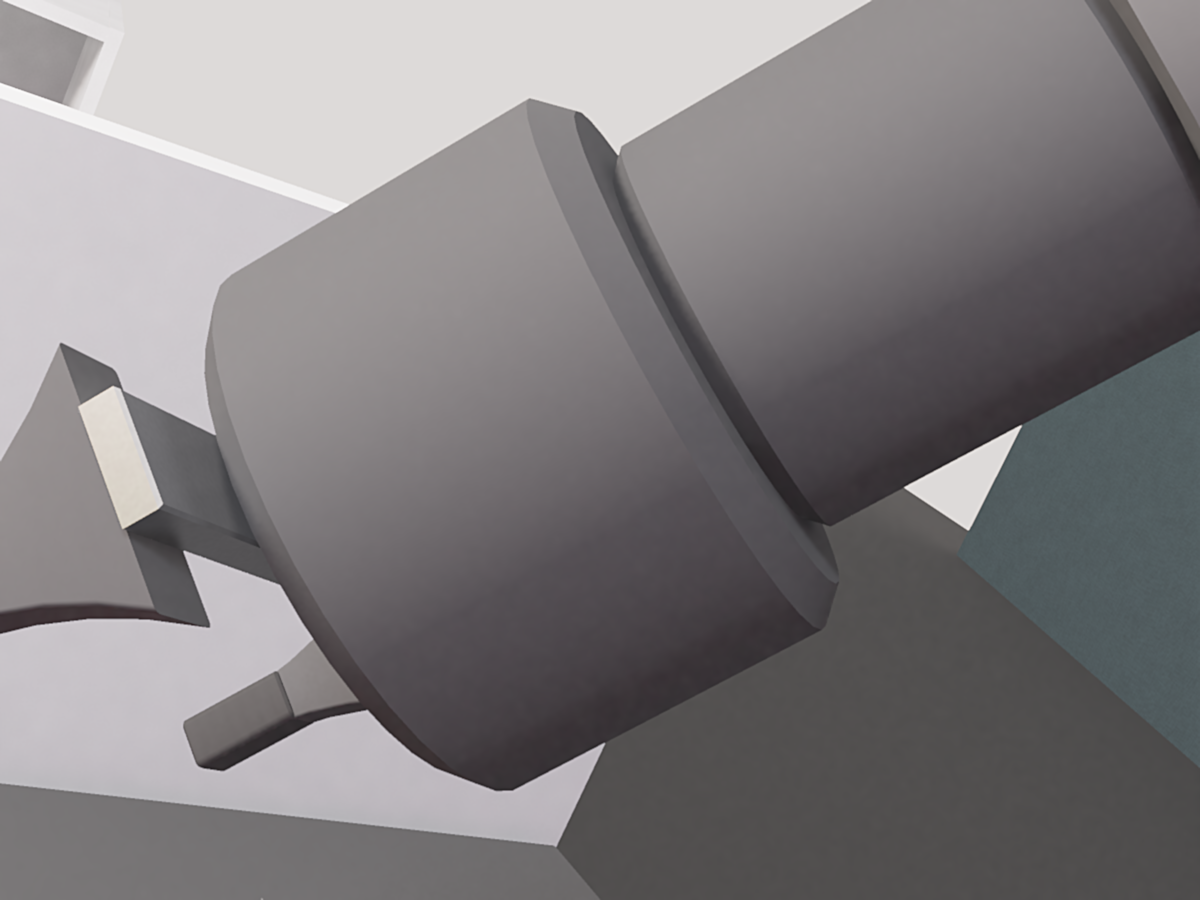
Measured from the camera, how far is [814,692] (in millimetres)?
3264

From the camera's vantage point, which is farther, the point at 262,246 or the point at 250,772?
the point at 250,772

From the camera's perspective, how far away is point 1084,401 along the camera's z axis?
188.93 inches

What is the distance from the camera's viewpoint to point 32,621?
0.23 metres

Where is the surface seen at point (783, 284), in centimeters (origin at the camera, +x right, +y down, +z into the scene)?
(2.3, -2.0, 23.1)

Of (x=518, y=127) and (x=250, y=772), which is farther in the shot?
(x=250, y=772)

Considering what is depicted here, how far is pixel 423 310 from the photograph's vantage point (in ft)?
0.76

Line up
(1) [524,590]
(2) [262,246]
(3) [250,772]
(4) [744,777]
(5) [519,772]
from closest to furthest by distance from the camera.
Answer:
(1) [524,590] → (5) [519,772] → (2) [262,246] → (3) [250,772] → (4) [744,777]

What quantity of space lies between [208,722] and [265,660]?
19.9 centimetres

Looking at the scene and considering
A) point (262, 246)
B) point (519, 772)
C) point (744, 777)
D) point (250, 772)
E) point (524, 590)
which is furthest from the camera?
point (744, 777)

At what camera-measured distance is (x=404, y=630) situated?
0.759ft

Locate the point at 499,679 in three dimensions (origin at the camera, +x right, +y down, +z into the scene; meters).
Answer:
(-0.013, 0.029, 0.236)

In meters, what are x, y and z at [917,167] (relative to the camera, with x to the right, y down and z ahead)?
(0.039, -0.034, 0.228)

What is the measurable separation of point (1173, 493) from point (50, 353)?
4172mm

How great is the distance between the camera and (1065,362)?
0.24m

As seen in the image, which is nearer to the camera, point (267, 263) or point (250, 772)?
point (267, 263)

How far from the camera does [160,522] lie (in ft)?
0.72

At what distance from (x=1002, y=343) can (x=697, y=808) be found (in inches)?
91.72

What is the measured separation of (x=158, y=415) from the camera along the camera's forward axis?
22.7 centimetres

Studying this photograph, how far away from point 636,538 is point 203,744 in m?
0.13

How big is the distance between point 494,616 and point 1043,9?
0.10 m

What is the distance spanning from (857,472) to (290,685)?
0.12 m

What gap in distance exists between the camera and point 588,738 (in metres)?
0.25
